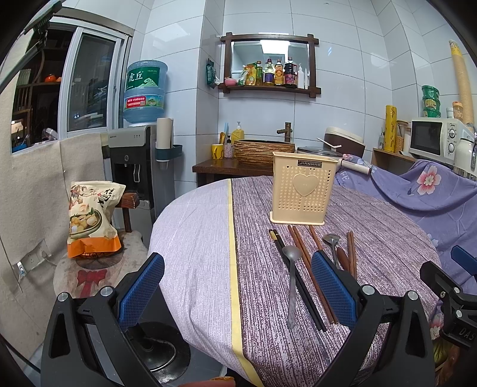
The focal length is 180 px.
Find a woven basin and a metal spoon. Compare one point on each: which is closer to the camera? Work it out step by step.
Woven basin: pixel (257, 152), depth ≈ 97.2 cm
Metal spoon: pixel (294, 254), depth ≈ 28.5 cm
Depths: 28.5 < 97.2
Answer: metal spoon
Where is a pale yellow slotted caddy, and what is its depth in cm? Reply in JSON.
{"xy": [303, 179], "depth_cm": 36.6}
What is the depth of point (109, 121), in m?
0.869
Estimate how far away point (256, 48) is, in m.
1.085
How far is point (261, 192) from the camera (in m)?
0.614
